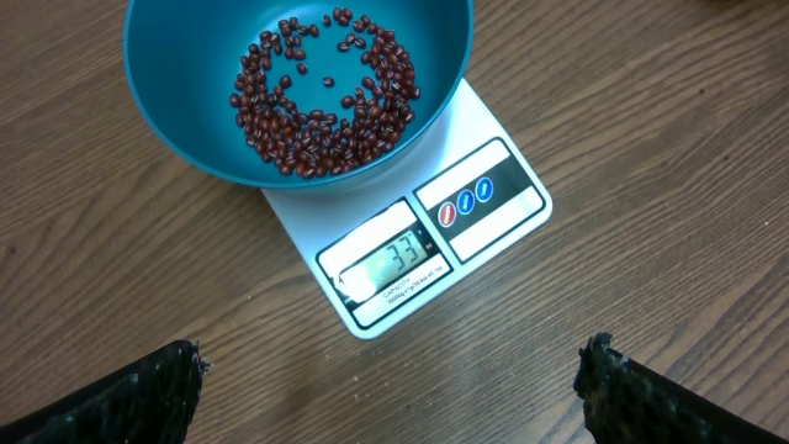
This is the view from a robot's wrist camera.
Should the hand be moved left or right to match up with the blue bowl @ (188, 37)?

left

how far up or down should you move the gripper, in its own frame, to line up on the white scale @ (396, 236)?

down by 45 mm

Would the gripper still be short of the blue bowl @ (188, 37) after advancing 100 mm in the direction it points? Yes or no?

yes

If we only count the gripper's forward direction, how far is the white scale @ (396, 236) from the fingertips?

roughly 150 mm

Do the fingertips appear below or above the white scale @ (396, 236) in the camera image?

below

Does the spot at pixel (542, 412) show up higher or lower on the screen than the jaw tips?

lower

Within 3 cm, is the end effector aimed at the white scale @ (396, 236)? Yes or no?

no

